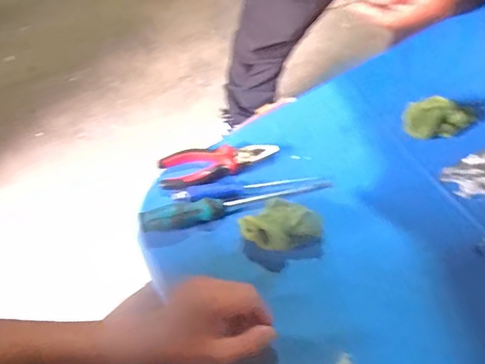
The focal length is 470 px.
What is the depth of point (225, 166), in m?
0.63
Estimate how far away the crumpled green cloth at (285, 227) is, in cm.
56.5
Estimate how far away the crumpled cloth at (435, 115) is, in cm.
64.1
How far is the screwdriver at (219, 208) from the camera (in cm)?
59.2
